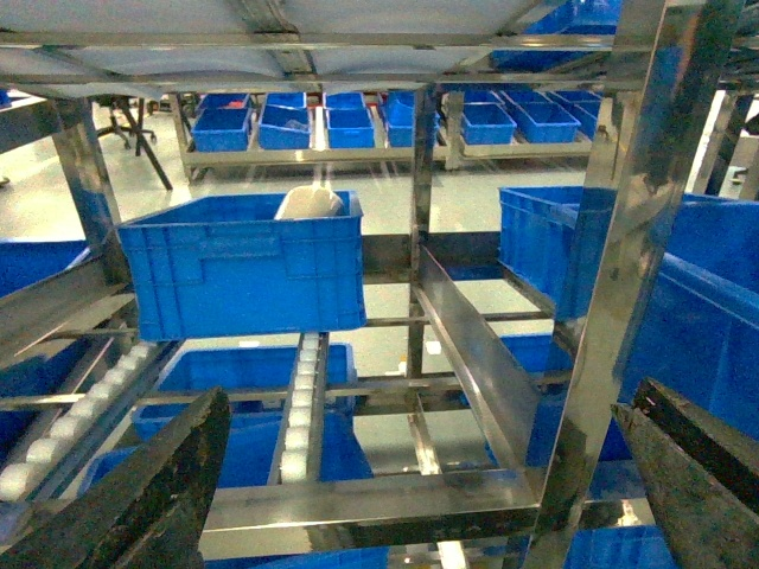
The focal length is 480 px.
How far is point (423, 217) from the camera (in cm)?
101.2
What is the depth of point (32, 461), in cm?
42.9
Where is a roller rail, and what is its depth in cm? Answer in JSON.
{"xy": [303, 404], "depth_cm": 52.6}
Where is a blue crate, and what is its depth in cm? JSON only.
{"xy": [243, 267], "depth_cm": 63.0}
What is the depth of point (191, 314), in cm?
64.7
